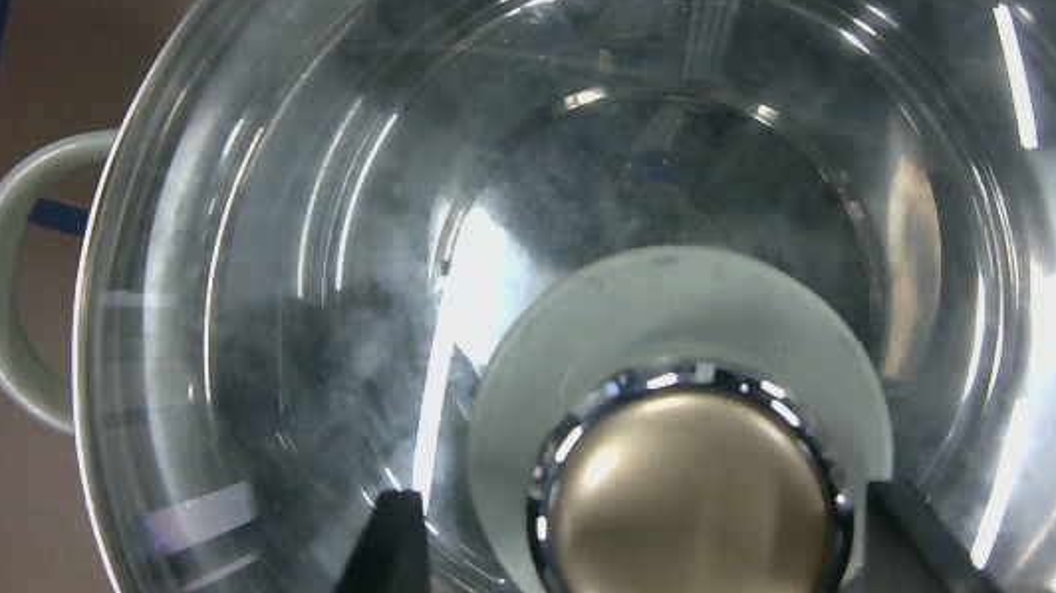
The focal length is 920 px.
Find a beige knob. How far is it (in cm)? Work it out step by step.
Pixel: (689, 528)
Opposite edges: (556, 578), (825, 477)
Size in pixels = √((825 - 556)² + (578 - 477)²) = 287 px
True size ≈ 4.2 cm
Distance = focal length × true size / size in pixels = 920 × 4.2 / 287 = 13.5 cm
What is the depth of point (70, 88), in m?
0.326
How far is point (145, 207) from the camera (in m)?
0.192
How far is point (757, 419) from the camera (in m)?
0.132
